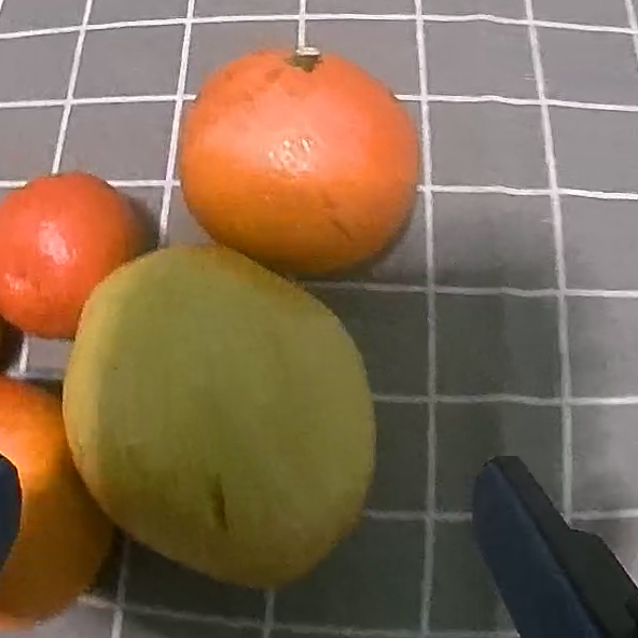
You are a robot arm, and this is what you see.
Q: The yellow pear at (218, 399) should sit in the middle of the final image. Trimming is not allowed, only adding canvas: which side, left or right?
A: left
Q: After a vertical flip (top swapped with bottom), which half of the image would the yellow pear be in, right or left?
A: left
